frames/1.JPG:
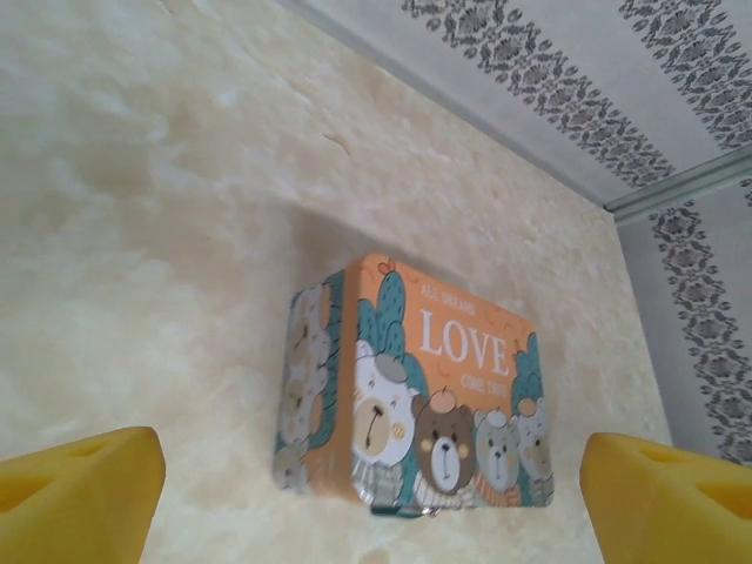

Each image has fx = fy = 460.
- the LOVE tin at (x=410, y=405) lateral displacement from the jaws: 0.02 m to the right.
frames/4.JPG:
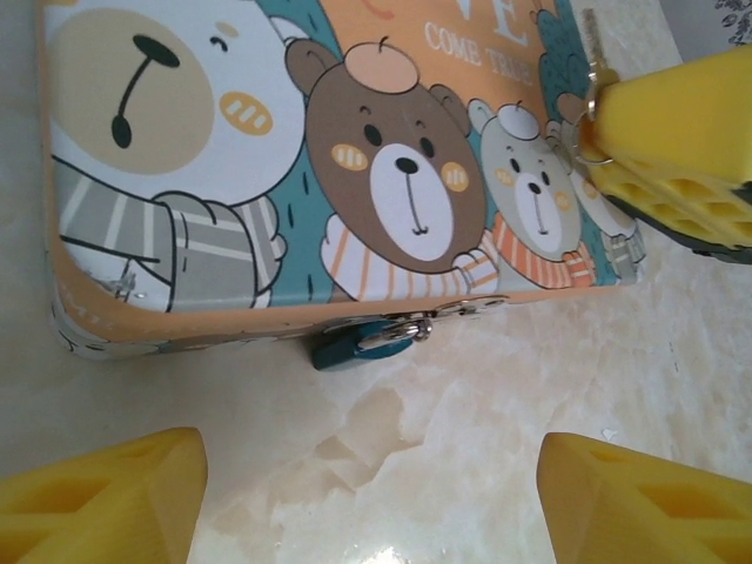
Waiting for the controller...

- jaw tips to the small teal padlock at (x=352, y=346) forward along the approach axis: 0.04 m.
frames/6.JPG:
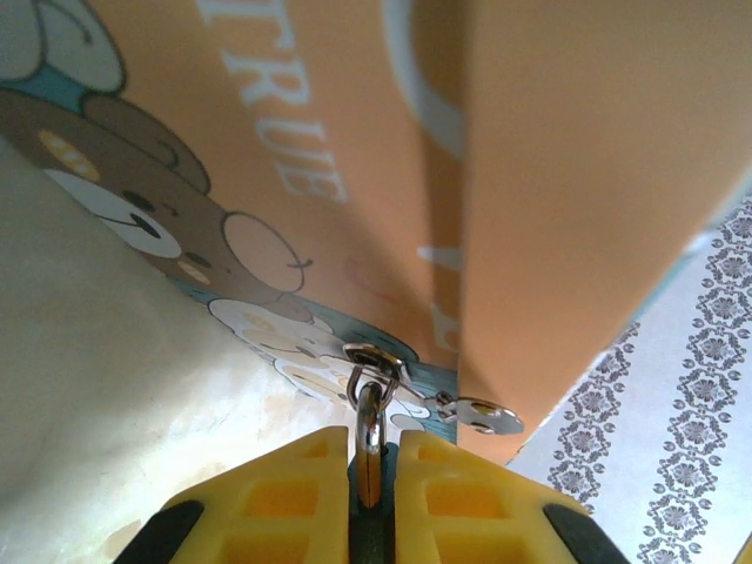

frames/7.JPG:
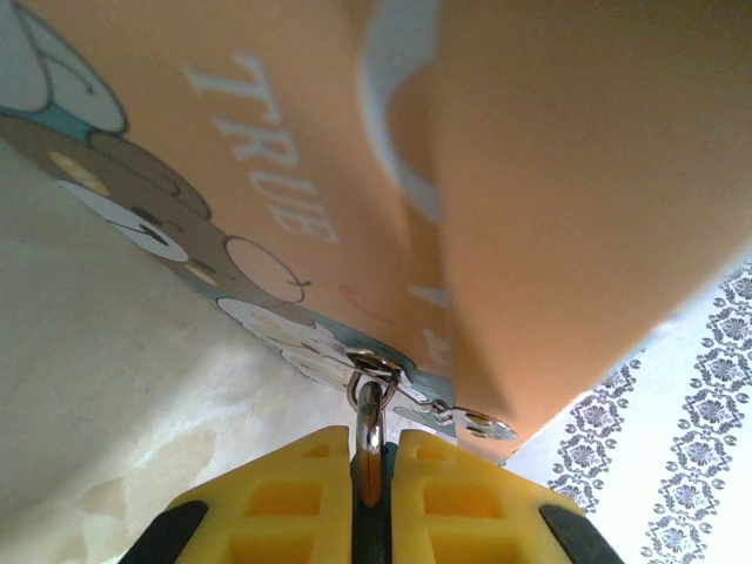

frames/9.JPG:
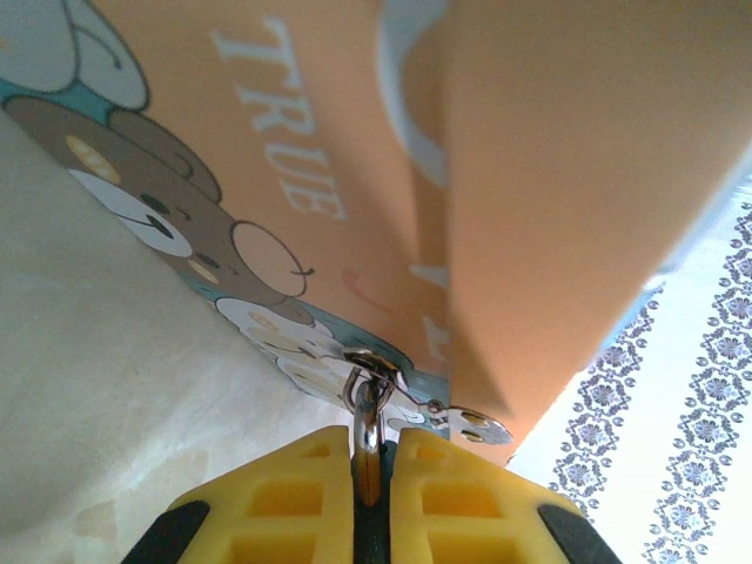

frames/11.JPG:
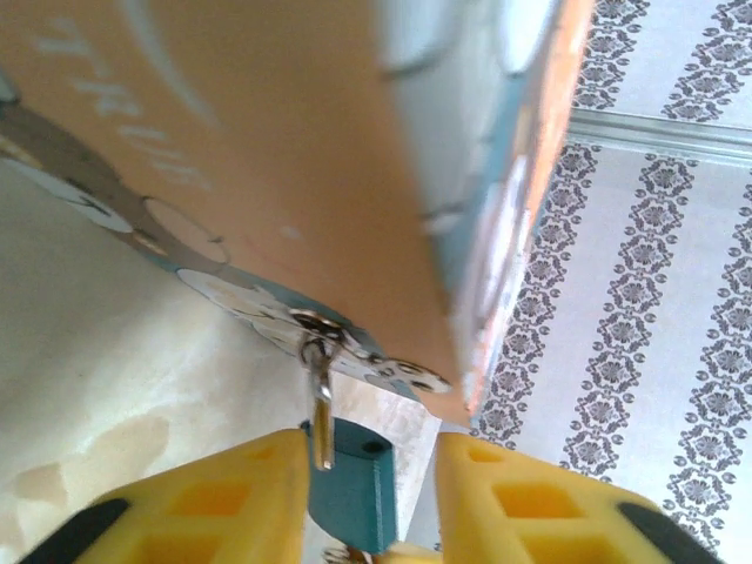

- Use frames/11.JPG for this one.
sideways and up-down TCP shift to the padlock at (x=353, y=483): 0.00 m to the left, 0.01 m down.
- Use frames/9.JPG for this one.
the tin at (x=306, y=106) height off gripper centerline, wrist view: 0.07 m up.
